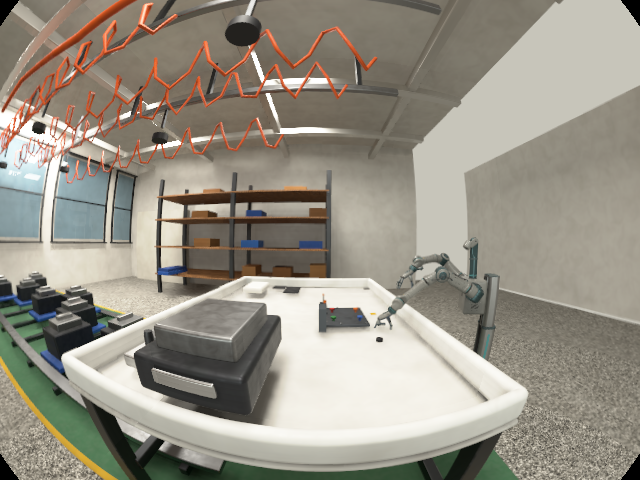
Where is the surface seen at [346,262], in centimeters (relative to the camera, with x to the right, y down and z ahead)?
(77.9, 66.1, 676.5)

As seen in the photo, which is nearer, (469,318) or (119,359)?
(119,359)

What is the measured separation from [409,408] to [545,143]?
6.819m

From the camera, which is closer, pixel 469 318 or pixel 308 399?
pixel 308 399

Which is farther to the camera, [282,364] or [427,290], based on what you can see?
[427,290]

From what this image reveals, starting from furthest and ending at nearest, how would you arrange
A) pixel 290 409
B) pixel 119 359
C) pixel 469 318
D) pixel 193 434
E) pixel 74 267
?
pixel 74 267 > pixel 469 318 > pixel 119 359 > pixel 290 409 > pixel 193 434

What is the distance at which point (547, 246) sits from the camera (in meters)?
3.801

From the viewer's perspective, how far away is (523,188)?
15.154 ft

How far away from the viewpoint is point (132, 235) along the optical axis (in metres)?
6.810

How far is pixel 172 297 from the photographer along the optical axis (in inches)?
186.13

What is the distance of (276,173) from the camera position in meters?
6.809

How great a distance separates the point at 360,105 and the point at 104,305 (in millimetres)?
7076

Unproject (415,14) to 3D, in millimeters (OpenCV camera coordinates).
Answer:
(1286, -3038, 1866)

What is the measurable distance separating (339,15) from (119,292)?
7.417 metres

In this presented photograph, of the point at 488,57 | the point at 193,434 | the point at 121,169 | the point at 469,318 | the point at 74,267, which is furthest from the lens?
the point at 121,169

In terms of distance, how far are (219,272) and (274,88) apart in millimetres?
4930

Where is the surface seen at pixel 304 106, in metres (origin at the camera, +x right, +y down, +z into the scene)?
(-0.351, -3.020, 4.646)

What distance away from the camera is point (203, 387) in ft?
1.552

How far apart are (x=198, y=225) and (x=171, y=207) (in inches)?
53.15

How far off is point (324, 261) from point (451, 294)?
377.3 cm

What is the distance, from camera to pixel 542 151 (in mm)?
3668

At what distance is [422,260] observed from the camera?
5.354 feet

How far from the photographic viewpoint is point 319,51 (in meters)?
2.877
